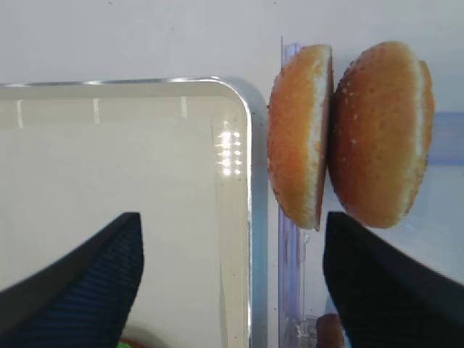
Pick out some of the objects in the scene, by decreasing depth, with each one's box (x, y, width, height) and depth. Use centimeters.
- beige plastic tray: [0, 78, 251, 270]; 29.2 cm
- clear plastic container: [278, 44, 186, 304]; 23.5 cm
- orange bread bun: [328, 41, 106, 187]; 14.7 cm
- orange bread bun: [268, 45, 66, 186]; 14.7 cm

